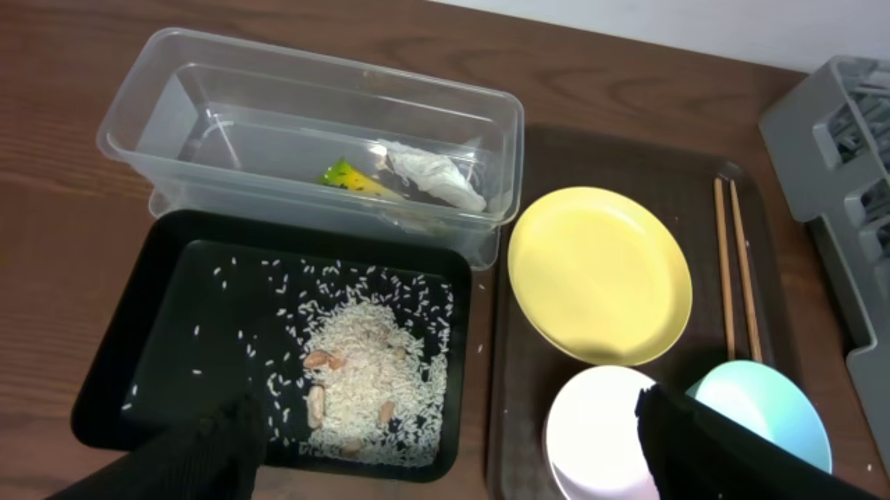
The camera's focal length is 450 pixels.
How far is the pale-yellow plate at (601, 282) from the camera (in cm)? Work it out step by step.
Real size ≈ 18.1 cm
Opposite edges: (509, 276), (689, 276)
Size in the image = 689 − 509 = 180 px
Depth = focal length × real size / size in the image = 450 × 18.1 / 180 = 45.3 cm
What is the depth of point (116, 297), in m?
0.375
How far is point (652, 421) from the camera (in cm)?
9.0
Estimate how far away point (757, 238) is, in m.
0.497
